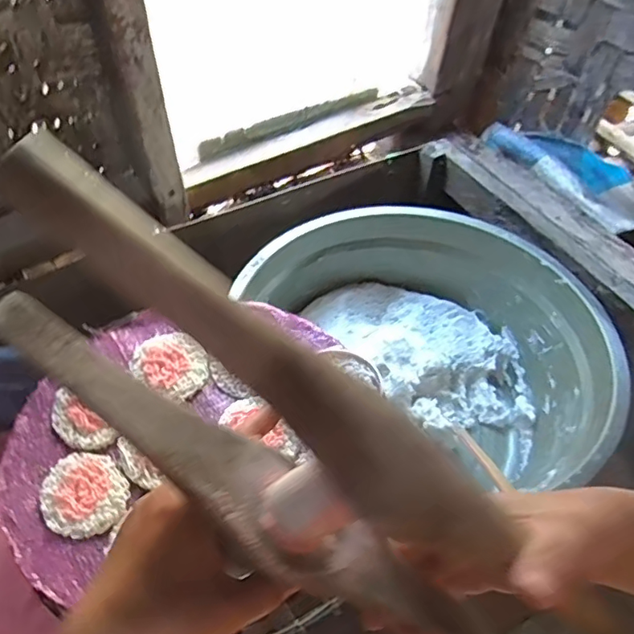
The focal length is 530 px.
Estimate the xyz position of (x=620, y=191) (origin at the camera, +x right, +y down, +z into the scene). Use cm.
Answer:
(41.2, -15.8, 84.4)

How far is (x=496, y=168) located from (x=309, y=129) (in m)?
0.300

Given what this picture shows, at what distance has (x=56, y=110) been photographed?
27.02 inches

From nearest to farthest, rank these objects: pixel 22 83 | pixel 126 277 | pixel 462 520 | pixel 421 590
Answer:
pixel 126 277, pixel 462 520, pixel 421 590, pixel 22 83

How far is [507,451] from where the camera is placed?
0.683 meters

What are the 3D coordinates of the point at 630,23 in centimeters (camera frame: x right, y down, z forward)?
(35.8, -32.8, 75.6)

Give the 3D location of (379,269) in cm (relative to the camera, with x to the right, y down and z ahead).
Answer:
(7.8, -5.4, 75.0)

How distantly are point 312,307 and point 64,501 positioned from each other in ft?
1.409

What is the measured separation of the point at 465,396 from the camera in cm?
72.1

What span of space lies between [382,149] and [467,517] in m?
0.891

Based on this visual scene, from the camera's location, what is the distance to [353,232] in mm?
720

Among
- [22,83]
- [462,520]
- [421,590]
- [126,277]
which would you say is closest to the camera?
[126,277]

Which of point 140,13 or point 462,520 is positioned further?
point 140,13

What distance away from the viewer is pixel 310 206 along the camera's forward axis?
2.481ft

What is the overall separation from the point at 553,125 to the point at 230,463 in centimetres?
83.9

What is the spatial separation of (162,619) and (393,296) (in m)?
0.607

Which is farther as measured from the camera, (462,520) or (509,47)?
(509,47)

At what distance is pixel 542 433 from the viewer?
0.651 metres

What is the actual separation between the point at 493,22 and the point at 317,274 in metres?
0.466

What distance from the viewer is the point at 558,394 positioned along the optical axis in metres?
0.648

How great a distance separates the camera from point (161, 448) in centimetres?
20.2

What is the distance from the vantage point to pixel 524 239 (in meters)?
0.704

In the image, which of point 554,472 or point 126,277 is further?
point 554,472
